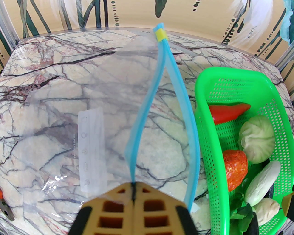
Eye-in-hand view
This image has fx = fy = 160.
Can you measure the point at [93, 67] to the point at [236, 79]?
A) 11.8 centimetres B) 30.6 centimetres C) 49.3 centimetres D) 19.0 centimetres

B) 30.6 centimetres

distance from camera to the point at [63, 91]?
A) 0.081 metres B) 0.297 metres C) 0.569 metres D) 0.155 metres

B) 0.297 metres

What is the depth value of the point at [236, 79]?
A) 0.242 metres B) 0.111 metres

A) 0.242 metres

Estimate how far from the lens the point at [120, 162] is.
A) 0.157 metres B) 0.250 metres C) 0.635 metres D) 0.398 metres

B) 0.250 metres

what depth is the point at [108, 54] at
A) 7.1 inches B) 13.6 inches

B) 13.6 inches

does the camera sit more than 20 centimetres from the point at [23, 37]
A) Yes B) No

A) Yes

